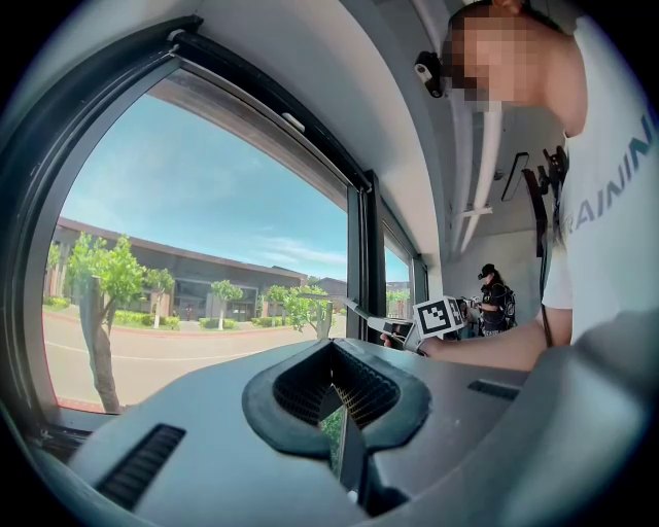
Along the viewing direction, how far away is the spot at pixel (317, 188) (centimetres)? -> The spot at pixel (317, 188) sits about 54.3 cm away.
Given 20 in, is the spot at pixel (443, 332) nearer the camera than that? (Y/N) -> Y
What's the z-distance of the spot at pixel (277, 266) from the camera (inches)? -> The spot at pixel (277, 266) sits about 15.4 in away.
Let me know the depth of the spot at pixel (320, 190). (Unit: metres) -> About 0.556 m from the camera.
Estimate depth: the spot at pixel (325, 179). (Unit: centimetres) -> Its depth is about 59.1 cm.
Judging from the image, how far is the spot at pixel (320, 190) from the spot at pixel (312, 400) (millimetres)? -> Looks like 596 mm.
